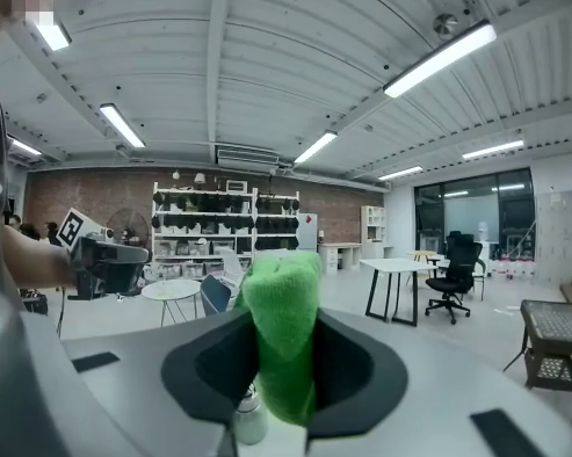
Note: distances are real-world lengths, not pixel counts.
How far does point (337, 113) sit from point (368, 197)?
3.762 m

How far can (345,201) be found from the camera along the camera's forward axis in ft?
16.889

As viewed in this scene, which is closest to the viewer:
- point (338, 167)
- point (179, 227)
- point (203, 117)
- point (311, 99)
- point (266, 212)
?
point (311, 99)

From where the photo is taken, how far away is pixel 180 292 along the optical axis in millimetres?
1204

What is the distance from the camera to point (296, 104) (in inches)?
86.38

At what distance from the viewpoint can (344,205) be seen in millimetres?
5120

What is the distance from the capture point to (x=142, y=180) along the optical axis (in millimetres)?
3307

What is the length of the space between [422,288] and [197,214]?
461.2 centimetres

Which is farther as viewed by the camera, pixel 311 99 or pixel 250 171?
pixel 250 171

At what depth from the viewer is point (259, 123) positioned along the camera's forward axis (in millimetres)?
2676

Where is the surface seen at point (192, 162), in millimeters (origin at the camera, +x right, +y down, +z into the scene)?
(-2178, -1502, 3610)

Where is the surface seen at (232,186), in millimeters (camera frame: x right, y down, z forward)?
(-1141, -900, 3581)

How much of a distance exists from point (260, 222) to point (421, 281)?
3708mm

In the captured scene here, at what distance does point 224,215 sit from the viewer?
135.18 inches

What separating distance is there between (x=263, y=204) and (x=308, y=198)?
1.438m

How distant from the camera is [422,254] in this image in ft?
9.096

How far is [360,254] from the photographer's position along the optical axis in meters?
4.920

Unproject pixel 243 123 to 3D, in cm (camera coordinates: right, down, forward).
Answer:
(-74.0, -179.3, 266.5)

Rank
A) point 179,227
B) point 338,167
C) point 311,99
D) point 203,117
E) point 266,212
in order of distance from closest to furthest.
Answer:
point 311,99 < point 203,117 < point 179,227 < point 266,212 < point 338,167

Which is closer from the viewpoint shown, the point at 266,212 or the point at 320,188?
the point at 266,212

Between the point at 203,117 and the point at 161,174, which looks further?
the point at 161,174

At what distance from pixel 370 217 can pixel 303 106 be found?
13.253 ft

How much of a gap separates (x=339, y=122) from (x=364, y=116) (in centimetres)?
53.7
